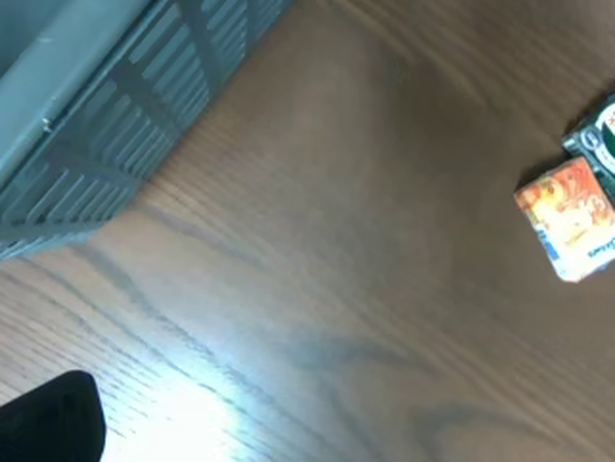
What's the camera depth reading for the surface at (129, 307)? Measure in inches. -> Around 17.1 in.
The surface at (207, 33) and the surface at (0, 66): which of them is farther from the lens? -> The surface at (0, 66) is deeper.
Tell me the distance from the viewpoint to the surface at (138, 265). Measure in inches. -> Estimated at 17.1 in.
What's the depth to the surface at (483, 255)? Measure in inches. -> The surface at (483, 255) sits about 17.2 in away.
